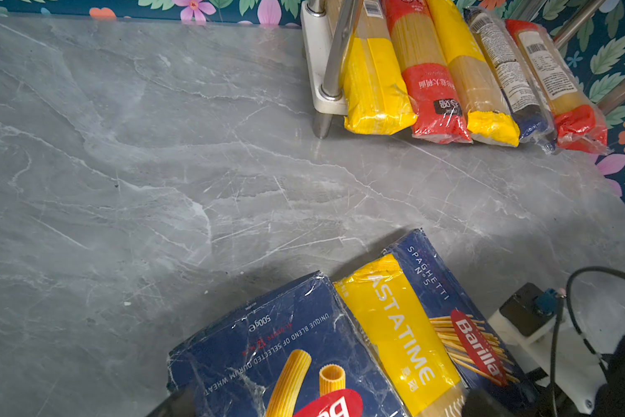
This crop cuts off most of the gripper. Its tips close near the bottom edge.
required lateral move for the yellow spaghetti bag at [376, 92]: right
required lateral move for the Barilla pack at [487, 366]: right
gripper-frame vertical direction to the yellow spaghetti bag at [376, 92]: up
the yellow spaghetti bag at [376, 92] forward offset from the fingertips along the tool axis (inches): 12
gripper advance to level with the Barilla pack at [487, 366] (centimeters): 14
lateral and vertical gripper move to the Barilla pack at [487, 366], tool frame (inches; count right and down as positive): [6, 6]
